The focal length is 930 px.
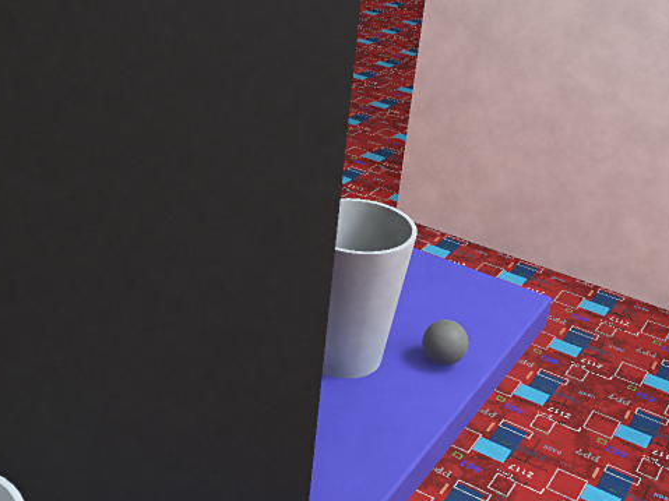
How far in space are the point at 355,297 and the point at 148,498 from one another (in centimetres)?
19.0

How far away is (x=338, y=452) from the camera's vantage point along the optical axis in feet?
1.85

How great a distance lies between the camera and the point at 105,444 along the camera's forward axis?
17.00 inches

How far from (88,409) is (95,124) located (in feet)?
0.45

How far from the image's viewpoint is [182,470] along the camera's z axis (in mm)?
458

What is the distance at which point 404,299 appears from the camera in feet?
2.37

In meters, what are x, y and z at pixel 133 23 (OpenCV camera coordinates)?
(-0.074, -0.084, 0.341)

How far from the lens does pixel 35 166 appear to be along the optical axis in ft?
1.16

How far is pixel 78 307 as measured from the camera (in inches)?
15.39

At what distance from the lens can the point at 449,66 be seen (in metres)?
1.99

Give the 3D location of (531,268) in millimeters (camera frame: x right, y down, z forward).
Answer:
(431, 40, 2047)

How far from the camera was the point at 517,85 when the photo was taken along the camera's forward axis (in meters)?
1.92

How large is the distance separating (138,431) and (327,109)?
0.17m

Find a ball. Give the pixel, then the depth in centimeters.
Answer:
(444, 342), 63.2 centimeters

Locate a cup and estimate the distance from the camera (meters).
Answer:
[365, 285], 0.582 meters

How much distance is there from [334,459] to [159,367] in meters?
0.17
